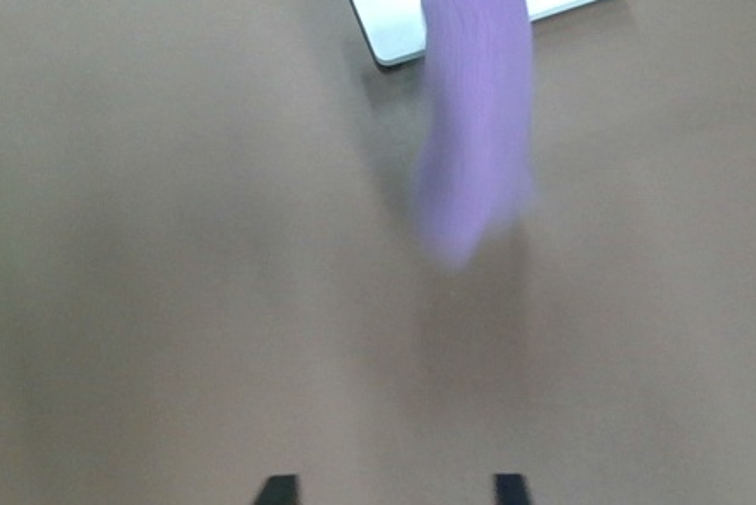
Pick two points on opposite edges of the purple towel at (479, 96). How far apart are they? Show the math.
True size ≈ 6.5 cm
Edges: (426, 95), (531, 98)
Apparent size = √((531 - 426)² + (98 - 95)²) = 105 px
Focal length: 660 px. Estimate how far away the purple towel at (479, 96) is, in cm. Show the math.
Depth = focal length × true size / apparent size = 660 × 6.5 / 105 = 40.9 cm
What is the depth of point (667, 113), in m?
0.571
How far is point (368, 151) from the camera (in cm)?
55.6
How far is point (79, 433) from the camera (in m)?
0.486
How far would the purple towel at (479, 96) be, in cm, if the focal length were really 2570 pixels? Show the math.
Depth = focal length × true size / apparent size = 2570 × 6.5 / 105 = 159.1 cm
